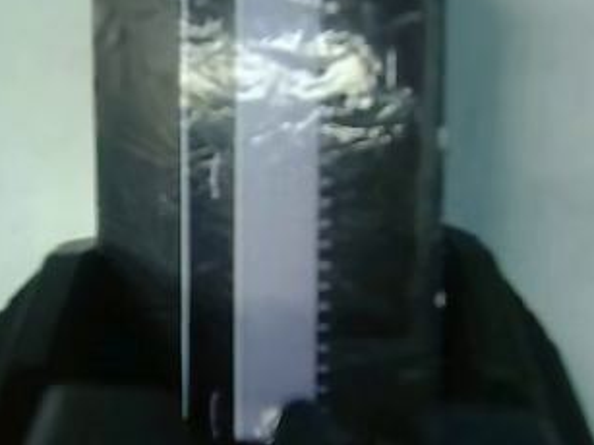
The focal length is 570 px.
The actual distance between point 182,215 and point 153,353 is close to 0.02 m.
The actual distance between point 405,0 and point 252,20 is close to 0.02 m.
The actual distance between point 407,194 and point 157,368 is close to 0.05 m.
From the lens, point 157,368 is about 0.09 m away.
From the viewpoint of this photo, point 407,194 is 0.09 m away.
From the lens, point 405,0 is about 0.09 m away.
